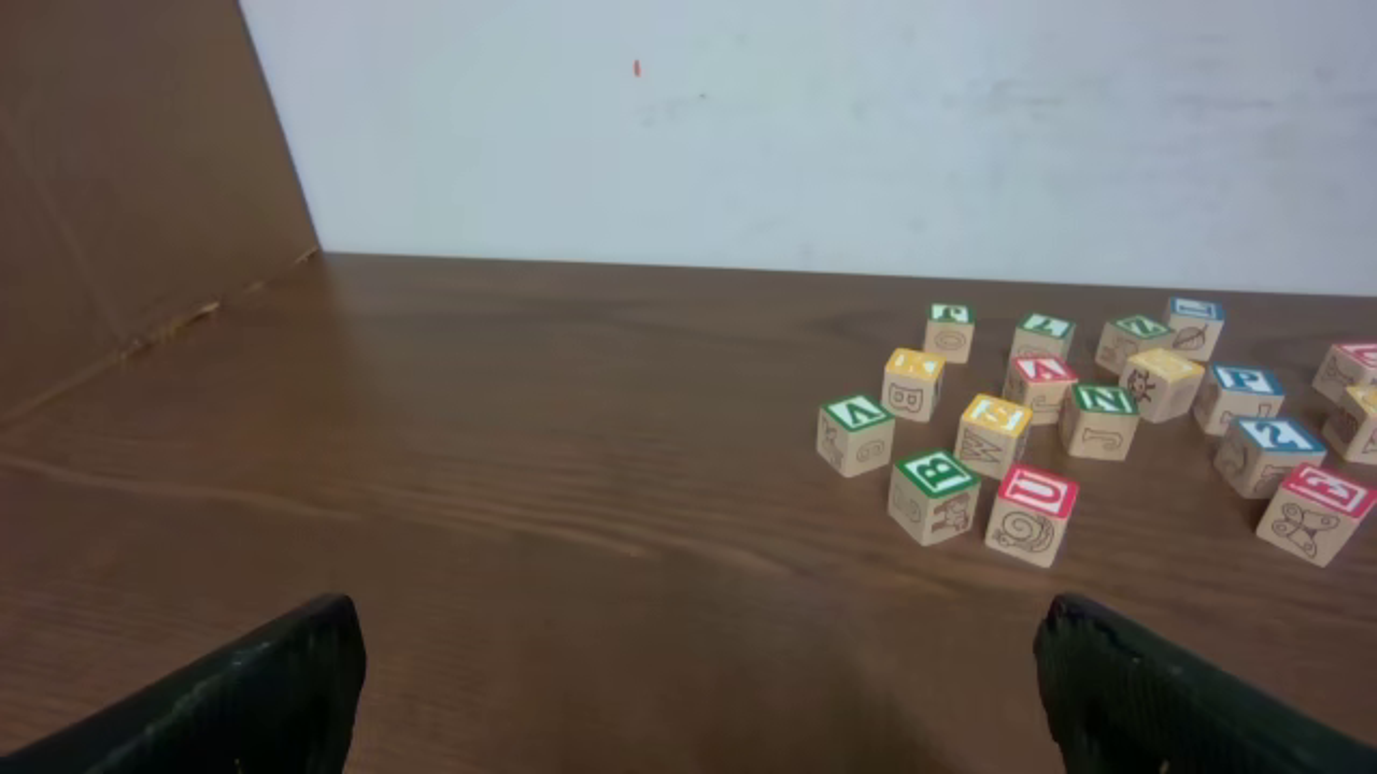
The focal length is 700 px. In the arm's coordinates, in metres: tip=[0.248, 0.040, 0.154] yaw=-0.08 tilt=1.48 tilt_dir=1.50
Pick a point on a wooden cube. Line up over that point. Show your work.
Wooden cube: pixel (934, 484)
Going straight down, the gripper lands: below the picture
Gap right in the picture ≈ 0.107 m
Gap up in the picture ≈ 0.189 m
Picture right, in the arm's axes = (cos(yaw), sin(yaw)) = (cos(-0.08), sin(-0.08)) = (0.997, -0.080)
Picture up, in the arm's axes = (-sin(yaw), cos(yaw)) = (0.080, 0.997)
Move = gap right × picture right + gap up × picture up = 0.107 × (0.997, -0.080) + 0.189 × (0.080, 0.997) = (0.122, 0.180) m
New position = tip + move = (0.248, 0.040) + (0.122, 0.180) = (0.370, 0.220) m
Distance to move = √(0.122² + 0.180²) = 0.217 m
Lined up before moving (within 0.02 m)? 0.217 ≥ 0.02, so no
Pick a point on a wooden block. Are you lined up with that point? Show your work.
Wooden block: pixel (853, 418)
Going straight down, the gripper lands: below the picture
Gap right in the picture ≈ 0.080 m
Gap up in the picture ≈ 0.245 m
Picture right, in the arm's axes = (cos(yaw), sin(yaw)) = (cos(-0.08), sin(-0.08)) = (0.997, -0.080)
Picture up, in the arm's axes = (-sin(yaw), cos(yaw)) = (0.080, 0.997)
Move = gap right × picture right + gap up × picture up = 0.080 × (0.997, -0.080) + 0.245 × (0.080, 0.997) = (0.099, 0.238) m
New position = tip + move = (0.248, 0.040) + (0.099, 0.238) = (0.347, 0.278) m
Distance to move = √(0.099² + 0.238²) = 0.258 m
Lined up (within 0.02 m)? 0.258 ≥ 0.02, so no
